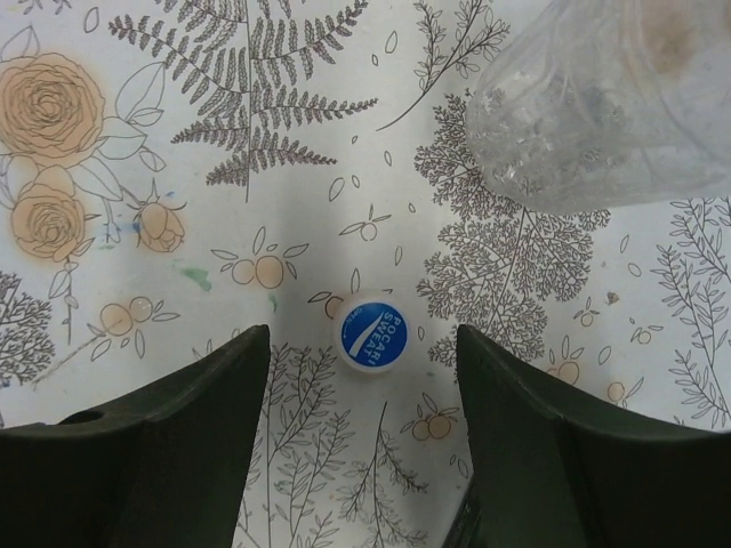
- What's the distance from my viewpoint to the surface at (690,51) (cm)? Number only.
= 18.3
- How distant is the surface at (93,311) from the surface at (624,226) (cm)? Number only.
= 21.6
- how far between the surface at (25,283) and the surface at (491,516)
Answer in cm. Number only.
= 17.7
